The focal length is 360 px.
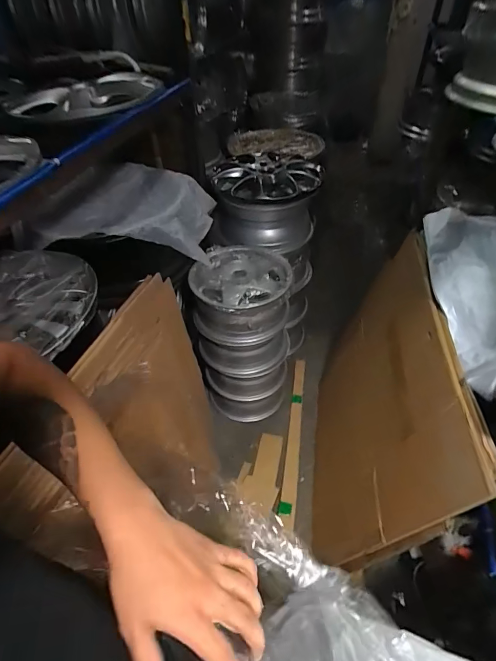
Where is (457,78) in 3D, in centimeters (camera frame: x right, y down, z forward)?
(71.6, -86.2, 124.3)

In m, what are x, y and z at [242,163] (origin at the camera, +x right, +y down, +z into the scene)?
(-0.027, -0.751, 1.639)

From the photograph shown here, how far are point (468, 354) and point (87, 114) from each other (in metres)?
1.209

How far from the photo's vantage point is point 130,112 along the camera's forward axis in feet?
3.308

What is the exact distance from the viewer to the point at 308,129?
2.169 m

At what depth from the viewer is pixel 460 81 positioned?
1249 mm

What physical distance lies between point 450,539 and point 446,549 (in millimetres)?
39

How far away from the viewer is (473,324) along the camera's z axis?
90.3 centimetres

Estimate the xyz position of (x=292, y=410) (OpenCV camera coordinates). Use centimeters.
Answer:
(22.4, 40.3, 184.1)

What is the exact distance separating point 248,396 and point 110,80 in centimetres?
131.2

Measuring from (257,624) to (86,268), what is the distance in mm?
1008

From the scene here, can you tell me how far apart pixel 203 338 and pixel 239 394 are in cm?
32.9

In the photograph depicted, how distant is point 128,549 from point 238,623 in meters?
0.119

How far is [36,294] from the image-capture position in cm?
104.6

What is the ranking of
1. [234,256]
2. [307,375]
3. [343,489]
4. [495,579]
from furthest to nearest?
[307,375] → [234,256] → [343,489] → [495,579]

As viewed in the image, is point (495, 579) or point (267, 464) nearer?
point (495, 579)

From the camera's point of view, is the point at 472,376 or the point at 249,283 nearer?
the point at 472,376

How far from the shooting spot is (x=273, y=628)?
19.37 inches

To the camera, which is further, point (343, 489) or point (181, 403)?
point (343, 489)

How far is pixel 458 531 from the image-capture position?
1214mm

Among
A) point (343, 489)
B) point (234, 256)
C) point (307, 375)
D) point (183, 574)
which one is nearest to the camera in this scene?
point (183, 574)

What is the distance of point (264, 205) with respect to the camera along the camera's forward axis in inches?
57.77

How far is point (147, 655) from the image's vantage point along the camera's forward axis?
29.3 cm
